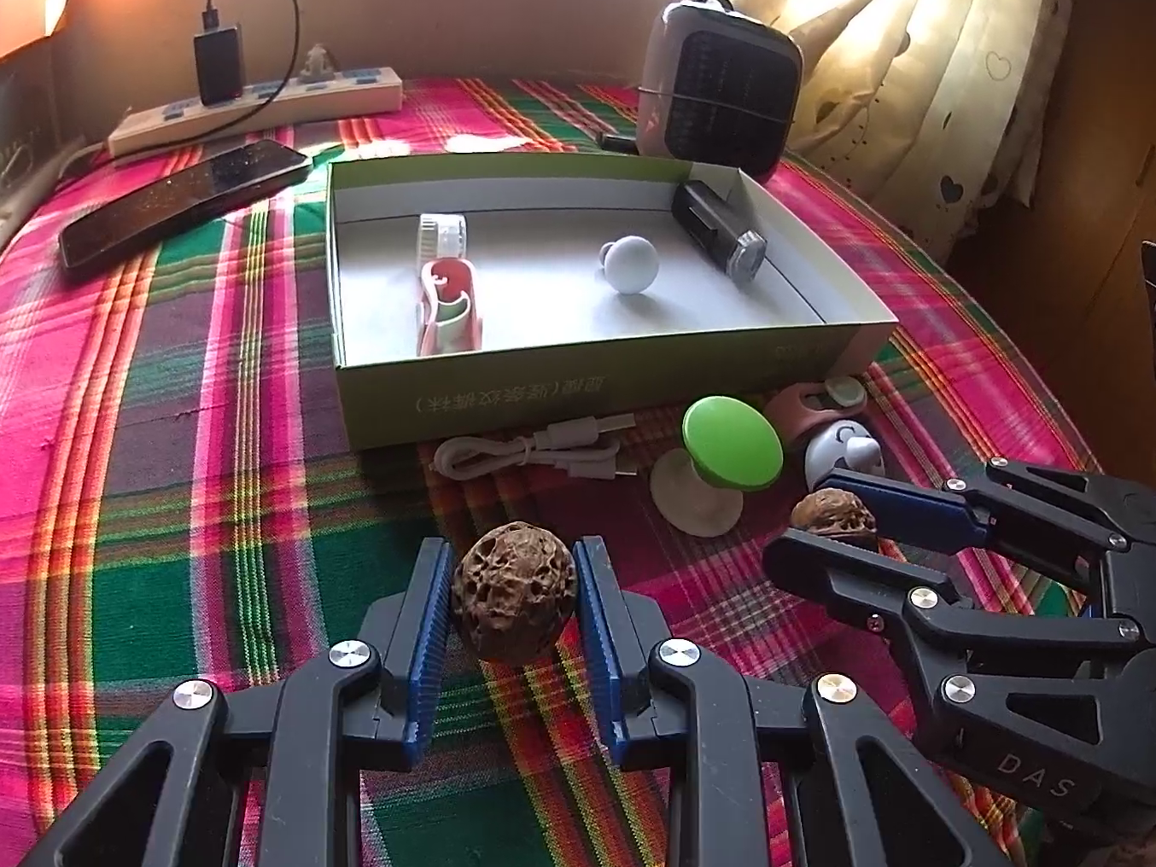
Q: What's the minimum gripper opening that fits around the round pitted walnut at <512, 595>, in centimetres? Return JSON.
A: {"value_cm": 2.6}
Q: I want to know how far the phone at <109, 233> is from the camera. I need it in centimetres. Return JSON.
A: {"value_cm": 21.5}
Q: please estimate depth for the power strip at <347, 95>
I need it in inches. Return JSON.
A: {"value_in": 13.8}
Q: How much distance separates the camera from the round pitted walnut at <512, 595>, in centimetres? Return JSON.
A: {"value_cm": 10.0}
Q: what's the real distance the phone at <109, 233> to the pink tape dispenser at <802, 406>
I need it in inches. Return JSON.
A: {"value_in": 13.5}
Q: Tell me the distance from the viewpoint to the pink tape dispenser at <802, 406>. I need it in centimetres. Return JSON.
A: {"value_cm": 16.9}
